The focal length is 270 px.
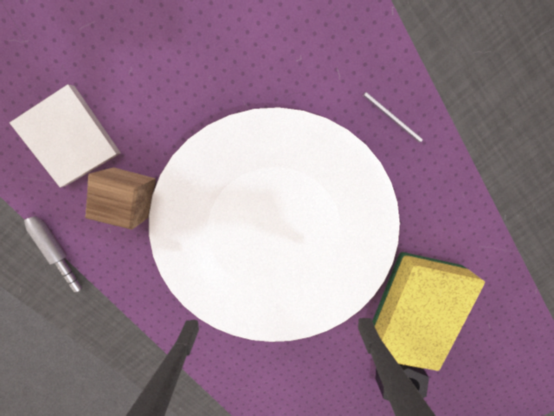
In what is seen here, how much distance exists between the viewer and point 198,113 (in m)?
0.190

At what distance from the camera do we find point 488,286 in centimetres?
23.2

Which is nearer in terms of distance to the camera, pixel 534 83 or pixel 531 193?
pixel 534 83

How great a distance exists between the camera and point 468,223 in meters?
0.215

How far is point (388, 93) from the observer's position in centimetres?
18.7

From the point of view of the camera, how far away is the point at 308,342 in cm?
24.8

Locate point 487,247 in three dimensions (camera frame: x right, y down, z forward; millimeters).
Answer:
(173, 32, 221)

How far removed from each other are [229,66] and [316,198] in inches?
4.33

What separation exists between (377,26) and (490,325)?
0.266m

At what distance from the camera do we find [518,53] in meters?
0.180

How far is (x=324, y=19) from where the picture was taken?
17.4 cm

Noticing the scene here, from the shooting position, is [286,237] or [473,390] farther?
[473,390]

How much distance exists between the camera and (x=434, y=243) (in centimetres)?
22.0

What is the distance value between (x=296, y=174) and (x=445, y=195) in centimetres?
11.7

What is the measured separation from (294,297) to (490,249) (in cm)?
16.6

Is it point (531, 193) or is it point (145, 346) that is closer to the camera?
point (531, 193)

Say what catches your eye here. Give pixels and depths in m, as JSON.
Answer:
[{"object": "plate", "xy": [273, 224], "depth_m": 0.210}, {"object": "plug", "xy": [51, 250], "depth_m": 0.208}, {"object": "sponge", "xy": [425, 308], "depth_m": 0.207}, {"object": "tile", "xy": [65, 136], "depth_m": 0.188}, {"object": "block", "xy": [119, 198], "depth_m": 0.175}]

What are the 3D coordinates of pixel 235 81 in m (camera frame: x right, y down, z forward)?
(-0.029, -0.086, 0.184)
